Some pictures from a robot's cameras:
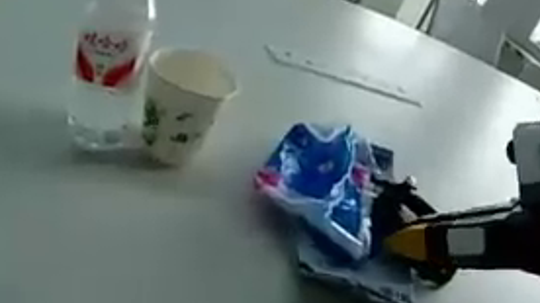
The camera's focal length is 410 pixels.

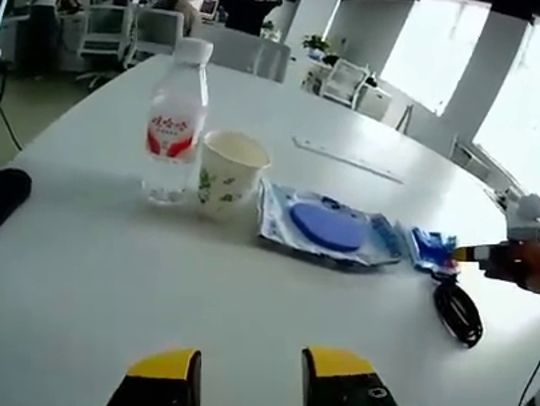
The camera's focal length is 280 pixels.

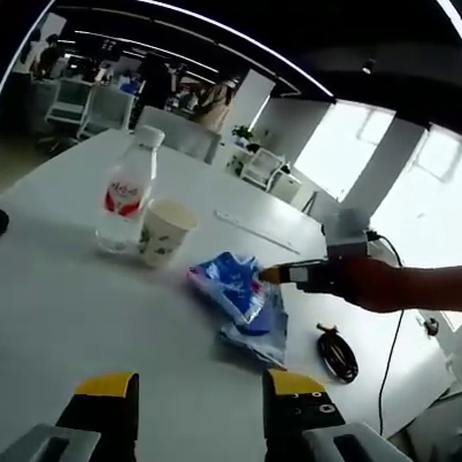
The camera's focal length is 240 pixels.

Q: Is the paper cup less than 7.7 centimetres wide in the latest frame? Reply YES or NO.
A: YES
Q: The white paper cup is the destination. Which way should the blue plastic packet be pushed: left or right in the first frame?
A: Left
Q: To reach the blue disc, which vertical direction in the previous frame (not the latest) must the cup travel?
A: Down
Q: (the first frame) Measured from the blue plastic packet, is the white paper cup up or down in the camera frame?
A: Up
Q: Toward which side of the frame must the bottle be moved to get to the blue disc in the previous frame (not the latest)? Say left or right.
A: Right
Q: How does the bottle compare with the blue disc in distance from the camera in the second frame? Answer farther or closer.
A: Closer
